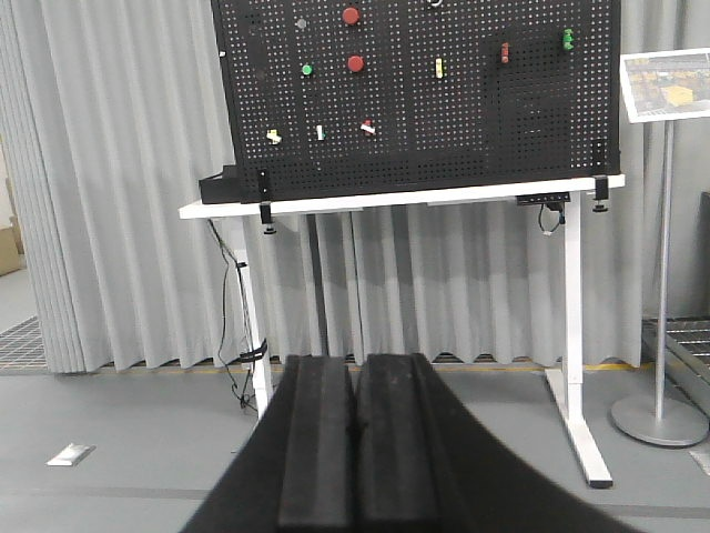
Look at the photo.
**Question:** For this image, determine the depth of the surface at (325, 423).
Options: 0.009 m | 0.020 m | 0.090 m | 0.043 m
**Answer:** 0.090 m

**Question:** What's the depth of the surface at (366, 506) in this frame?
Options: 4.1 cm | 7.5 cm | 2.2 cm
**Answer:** 7.5 cm

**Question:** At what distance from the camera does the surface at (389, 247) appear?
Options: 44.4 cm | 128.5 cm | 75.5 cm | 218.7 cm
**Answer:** 218.7 cm

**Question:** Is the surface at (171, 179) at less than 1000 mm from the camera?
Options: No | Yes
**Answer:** No

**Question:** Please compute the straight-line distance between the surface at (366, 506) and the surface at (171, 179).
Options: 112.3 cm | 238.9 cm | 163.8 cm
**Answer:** 238.9 cm

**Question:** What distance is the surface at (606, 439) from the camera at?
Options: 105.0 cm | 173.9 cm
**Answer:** 173.9 cm

